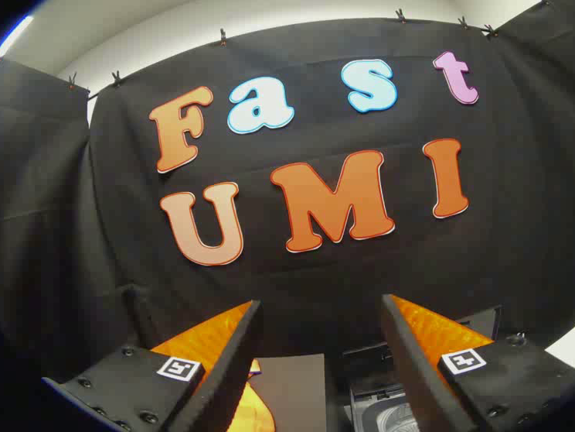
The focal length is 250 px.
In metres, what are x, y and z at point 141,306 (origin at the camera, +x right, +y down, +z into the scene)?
(-0.605, 0.432, 0.816)

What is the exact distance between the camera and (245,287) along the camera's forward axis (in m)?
0.852

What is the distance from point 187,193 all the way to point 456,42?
145.8 cm

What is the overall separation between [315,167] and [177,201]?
19.77 inches

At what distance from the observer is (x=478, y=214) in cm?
75.1

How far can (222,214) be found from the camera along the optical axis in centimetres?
82.4

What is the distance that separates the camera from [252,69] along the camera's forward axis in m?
0.784

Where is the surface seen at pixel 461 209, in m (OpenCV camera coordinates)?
(0.640, -0.015, 0.759)

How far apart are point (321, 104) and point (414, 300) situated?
0.894 meters

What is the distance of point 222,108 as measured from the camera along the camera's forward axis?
799 millimetres

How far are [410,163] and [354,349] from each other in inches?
32.83

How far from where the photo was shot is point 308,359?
80.2 centimetres

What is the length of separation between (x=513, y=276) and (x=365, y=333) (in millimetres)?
727

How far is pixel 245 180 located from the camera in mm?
809

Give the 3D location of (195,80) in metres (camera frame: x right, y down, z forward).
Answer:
(-0.391, -0.598, 0.796)

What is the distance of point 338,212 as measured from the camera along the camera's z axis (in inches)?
31.48

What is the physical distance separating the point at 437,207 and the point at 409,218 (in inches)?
4.72

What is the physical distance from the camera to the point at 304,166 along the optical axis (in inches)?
31.03
